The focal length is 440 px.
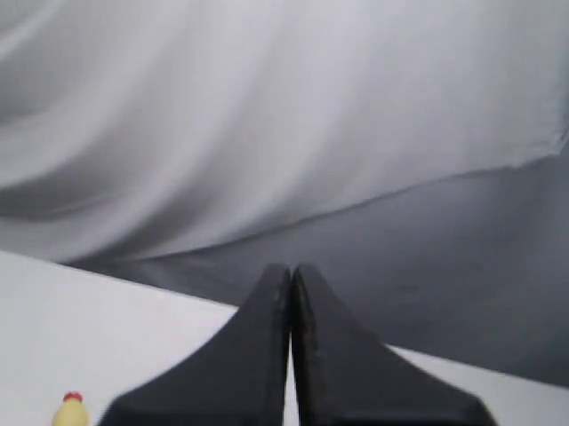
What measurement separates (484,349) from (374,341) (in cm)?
99.2

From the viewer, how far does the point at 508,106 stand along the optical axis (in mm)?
680

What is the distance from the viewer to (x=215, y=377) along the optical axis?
0.205ft

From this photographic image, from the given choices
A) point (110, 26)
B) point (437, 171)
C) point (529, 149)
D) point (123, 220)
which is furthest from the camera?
point (123, 220)

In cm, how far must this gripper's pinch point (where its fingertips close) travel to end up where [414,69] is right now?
66.5

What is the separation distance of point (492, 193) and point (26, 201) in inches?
47.02

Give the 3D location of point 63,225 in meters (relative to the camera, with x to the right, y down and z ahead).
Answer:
(-0.616, 0.086, 1.238)

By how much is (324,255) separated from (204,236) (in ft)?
1.015

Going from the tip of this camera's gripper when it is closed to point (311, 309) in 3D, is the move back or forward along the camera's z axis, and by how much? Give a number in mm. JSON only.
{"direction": "back", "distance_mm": 30}

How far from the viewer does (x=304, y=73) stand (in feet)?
2.553

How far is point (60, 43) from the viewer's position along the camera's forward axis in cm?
94.4

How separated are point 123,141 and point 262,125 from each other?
36.4cm

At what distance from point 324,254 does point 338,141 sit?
274mm

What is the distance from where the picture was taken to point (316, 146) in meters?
0.840

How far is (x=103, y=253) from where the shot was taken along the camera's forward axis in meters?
1.231

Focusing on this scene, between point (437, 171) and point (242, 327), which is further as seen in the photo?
point (437, 171)

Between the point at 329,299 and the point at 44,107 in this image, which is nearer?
the point at 329,299

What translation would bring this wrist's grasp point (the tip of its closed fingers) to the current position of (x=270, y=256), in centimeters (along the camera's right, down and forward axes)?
(-3.2, 11.1, 90.8)

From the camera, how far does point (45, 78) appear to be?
3.313 ft

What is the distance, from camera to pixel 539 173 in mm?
714

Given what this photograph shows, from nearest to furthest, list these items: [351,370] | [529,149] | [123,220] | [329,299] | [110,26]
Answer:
[351,370]
[329,299]
[529,149]
[110,26]
[123,220]

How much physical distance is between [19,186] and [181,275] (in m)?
0.524

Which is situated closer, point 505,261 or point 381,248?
point 505,261

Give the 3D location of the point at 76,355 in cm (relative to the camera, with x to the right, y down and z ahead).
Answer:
(-32.2, 24.9, 68.6)

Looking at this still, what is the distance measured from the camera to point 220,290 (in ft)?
3.761

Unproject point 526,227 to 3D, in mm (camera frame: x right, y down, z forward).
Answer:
(422, 56, 767)

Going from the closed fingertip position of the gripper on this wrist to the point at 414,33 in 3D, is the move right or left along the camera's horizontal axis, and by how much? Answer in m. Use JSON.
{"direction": "right", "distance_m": 0.201}
